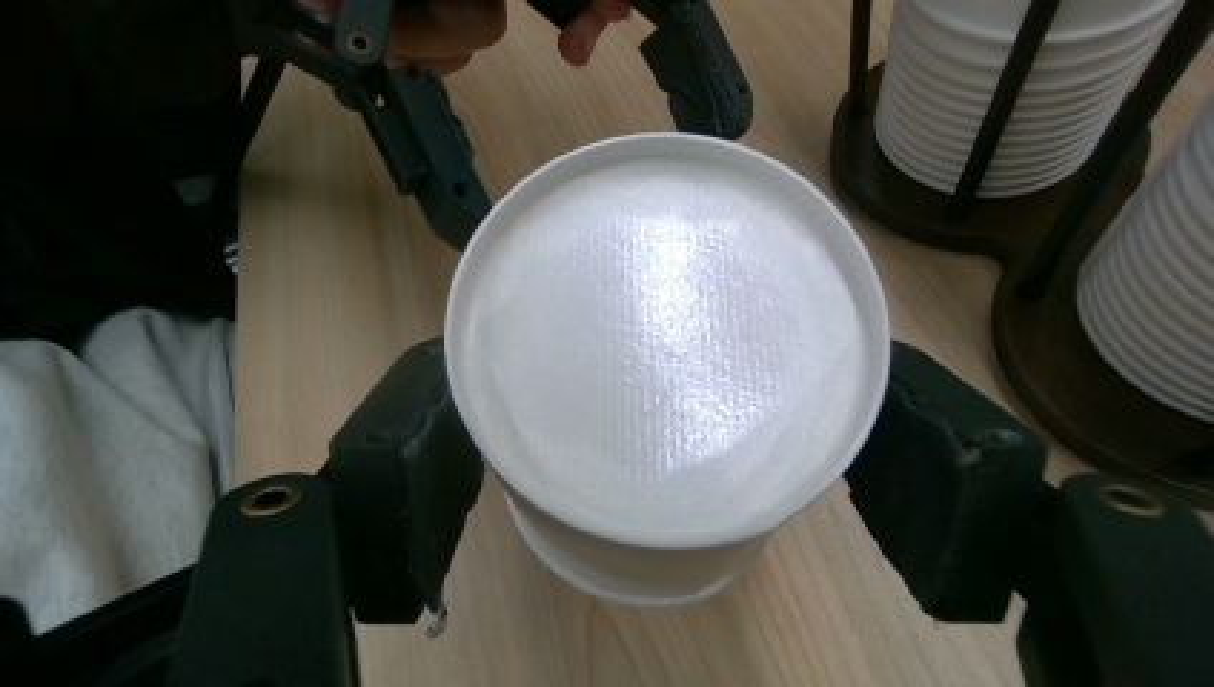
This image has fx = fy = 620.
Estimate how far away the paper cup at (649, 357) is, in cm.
8.0
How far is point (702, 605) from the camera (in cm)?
18.8
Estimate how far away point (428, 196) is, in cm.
14.5
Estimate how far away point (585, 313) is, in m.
0.083
